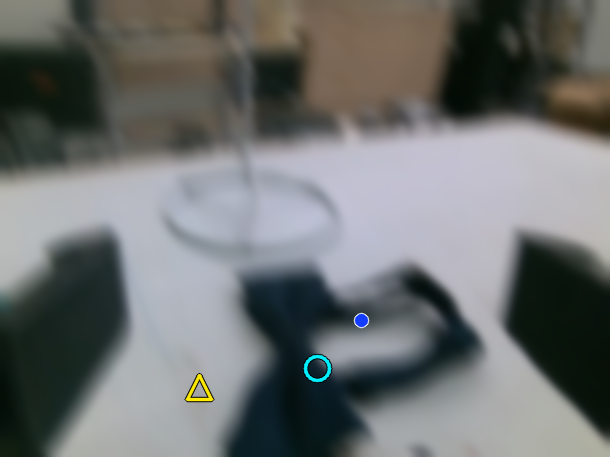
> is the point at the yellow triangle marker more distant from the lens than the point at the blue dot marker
no
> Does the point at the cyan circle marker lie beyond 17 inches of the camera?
no
